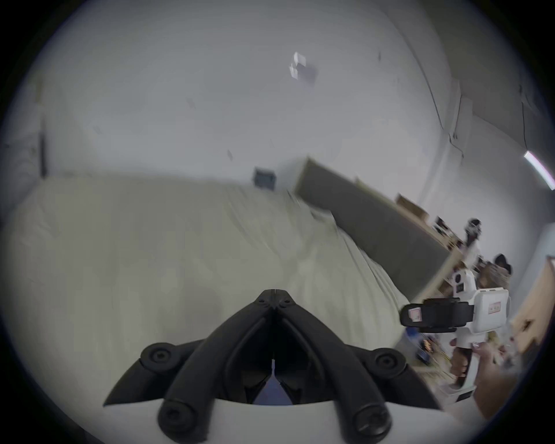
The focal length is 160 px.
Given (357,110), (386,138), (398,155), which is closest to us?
(357,110)

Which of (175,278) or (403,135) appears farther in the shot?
(403,135)

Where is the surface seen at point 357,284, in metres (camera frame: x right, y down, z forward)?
(0.318, 0.248, 0.579)

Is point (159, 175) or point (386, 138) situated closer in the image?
point (159, 175)

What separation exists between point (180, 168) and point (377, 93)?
2.029 m

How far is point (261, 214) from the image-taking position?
83.3 centimetres

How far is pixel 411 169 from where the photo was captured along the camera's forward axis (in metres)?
2.318

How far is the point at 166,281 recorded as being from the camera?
1.128ft

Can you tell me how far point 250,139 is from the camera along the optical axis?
40.84 inches

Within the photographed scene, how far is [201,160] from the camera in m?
0.967

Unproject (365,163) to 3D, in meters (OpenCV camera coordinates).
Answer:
(1.025, -0.698, 1.671)

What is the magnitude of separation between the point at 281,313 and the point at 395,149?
262.5 cm

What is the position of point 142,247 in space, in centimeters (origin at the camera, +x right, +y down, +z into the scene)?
(-41.3, 7.6, 38.6)

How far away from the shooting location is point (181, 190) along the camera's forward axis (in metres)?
0.785

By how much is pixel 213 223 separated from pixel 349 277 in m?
0.591

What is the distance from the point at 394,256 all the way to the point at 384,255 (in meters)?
0.051

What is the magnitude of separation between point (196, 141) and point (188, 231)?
0.681 metres

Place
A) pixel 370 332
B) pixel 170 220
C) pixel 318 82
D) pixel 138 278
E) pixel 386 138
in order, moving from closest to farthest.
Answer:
pixel 138 278
pixel 370 332
pixel 170 220
pixel 318 82
pixel 386 138

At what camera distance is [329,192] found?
3.374 ft

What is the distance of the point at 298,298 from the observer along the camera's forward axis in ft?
1.491

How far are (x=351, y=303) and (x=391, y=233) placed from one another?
0.403 meters

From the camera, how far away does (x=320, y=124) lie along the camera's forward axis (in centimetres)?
118.7

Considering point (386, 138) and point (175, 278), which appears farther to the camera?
point (386, 138)
